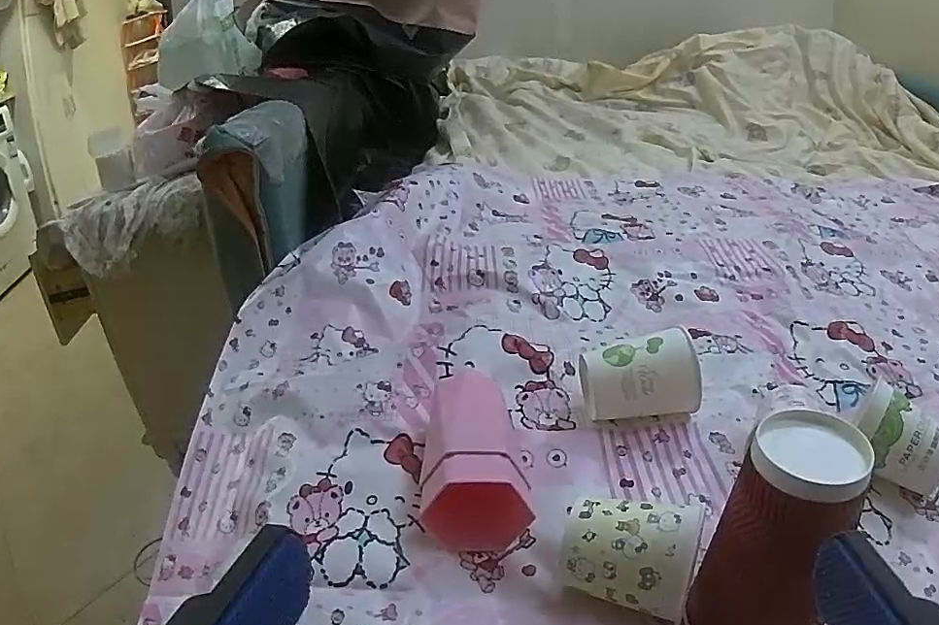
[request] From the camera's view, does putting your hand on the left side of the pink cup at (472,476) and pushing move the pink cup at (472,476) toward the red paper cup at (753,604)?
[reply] yes
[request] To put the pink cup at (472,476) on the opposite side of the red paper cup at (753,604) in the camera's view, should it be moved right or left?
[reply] right
